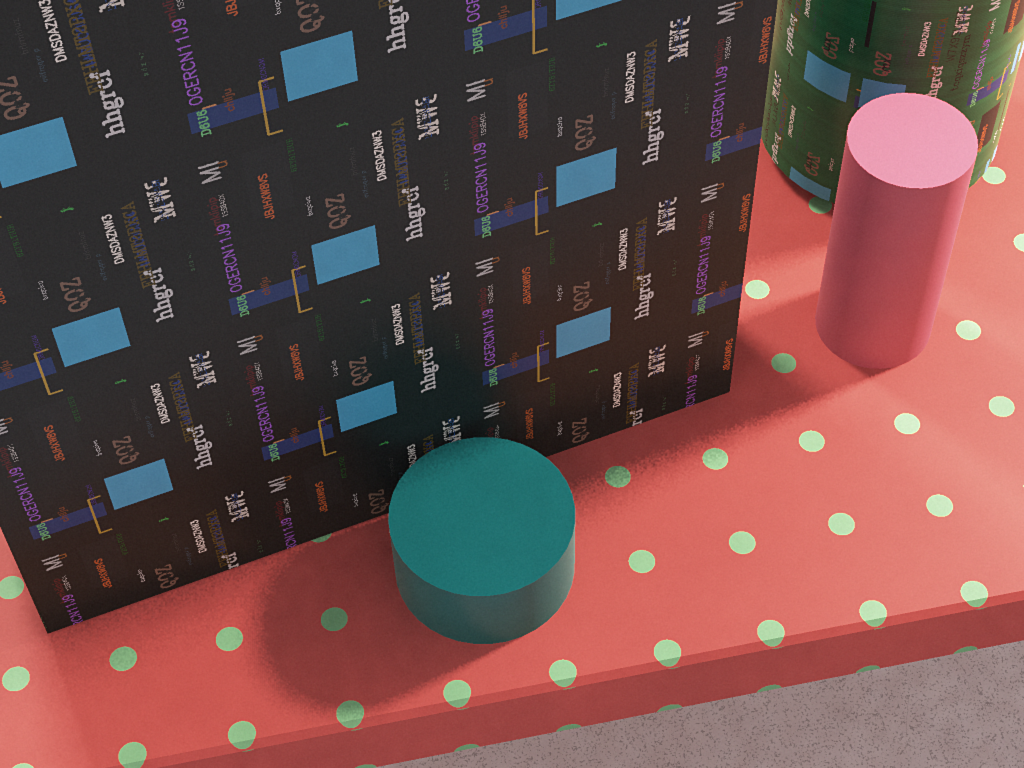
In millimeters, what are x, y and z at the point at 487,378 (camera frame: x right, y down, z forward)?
(-7, -2, 535)

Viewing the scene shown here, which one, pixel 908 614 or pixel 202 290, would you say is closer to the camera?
pixel 202 290

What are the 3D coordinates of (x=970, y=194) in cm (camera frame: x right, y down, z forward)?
(15.1, -6.3, 63.7)

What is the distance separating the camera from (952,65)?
1.881 feet

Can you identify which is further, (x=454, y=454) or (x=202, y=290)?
(x=454, y=454)

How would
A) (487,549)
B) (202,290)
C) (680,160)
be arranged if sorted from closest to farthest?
(202,290)
(680,160)
(487,549)

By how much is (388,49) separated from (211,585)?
0.195 meters

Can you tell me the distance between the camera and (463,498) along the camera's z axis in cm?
53.9

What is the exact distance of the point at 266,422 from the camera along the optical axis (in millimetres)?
510

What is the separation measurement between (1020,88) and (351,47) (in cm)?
32.5

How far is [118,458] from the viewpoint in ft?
1.631

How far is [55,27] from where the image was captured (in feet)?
1.256

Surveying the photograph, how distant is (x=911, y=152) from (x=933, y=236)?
0.026 meters

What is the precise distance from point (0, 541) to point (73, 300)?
0.476ft

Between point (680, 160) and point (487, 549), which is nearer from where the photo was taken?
point (680, 160)

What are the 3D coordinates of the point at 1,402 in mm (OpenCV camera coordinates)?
(-122, 4, 463)

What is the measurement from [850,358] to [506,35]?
20.5cm

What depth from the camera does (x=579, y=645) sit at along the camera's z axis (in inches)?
21.32

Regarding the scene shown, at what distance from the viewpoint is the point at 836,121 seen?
1.968ft

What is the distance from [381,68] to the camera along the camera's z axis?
42.7 centimetres

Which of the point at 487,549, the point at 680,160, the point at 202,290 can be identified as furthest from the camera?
the point at 487,549

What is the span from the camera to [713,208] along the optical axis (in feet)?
1.690

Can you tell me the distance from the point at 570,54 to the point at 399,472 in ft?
0.505
